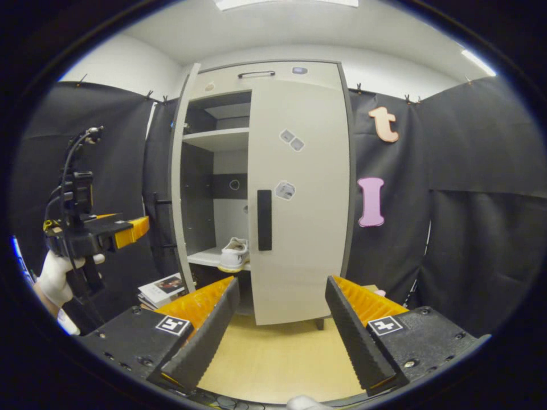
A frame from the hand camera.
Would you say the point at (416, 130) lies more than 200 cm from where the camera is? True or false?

False.

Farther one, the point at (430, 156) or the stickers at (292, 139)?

Farther: the point at (430, 156)

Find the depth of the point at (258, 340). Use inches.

Around 17.0 in.

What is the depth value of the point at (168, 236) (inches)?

I'd say 40.6 in.

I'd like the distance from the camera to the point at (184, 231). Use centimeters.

It's about 54.4 cm away.

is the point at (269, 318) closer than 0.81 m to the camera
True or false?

True.

